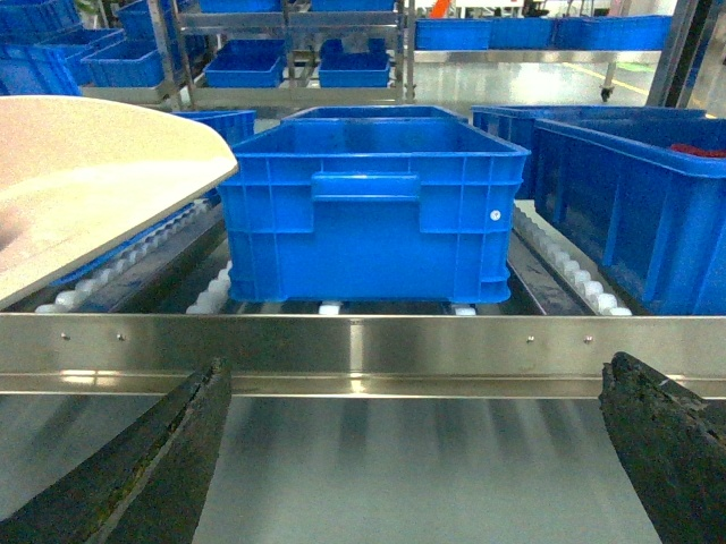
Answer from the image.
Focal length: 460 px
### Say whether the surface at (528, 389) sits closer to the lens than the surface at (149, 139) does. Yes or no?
No

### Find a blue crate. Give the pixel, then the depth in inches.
(369, 210), 18.4 inches

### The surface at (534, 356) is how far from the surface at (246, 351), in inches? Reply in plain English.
Straight line: 10.9 inches.

